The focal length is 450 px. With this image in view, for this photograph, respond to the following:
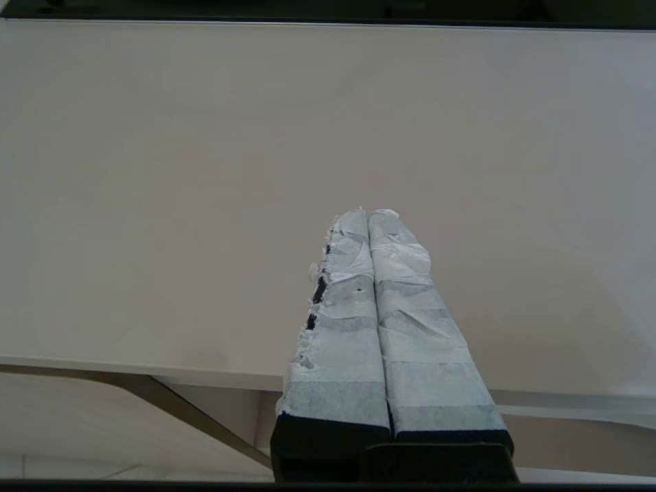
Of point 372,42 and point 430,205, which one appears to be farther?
point 372,42

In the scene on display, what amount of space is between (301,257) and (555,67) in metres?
0.241

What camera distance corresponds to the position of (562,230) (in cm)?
24.8

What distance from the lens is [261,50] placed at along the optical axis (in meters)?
0.338

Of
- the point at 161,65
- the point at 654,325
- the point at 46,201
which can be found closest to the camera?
the point at 654,325

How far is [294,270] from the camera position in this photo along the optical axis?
0.236 m

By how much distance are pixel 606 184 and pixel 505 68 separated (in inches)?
4.54

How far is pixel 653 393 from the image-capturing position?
0.641 ft

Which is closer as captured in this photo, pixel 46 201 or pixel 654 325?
pixel 654 325

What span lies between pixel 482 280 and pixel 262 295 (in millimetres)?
115

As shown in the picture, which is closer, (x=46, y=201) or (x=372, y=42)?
(x=46, y=201)

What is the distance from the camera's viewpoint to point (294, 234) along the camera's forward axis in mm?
248

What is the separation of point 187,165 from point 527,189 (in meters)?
0.208

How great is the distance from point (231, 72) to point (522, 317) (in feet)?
0.835

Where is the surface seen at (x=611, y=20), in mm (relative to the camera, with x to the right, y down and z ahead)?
(223, -177, 347)

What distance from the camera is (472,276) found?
234 mm

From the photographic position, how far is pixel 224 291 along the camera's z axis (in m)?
0.230

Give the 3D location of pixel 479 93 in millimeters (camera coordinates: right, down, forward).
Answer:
(105, -106, 310)

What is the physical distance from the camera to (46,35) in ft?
1.159

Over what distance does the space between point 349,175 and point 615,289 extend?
0.156m

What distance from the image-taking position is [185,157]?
0.280 m

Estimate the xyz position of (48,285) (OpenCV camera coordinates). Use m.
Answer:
(-0.146, 0.021, 0.232)

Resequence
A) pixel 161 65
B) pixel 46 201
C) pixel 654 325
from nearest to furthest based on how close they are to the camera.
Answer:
pixel 654 325
pixel 46 201
pixel 161 65
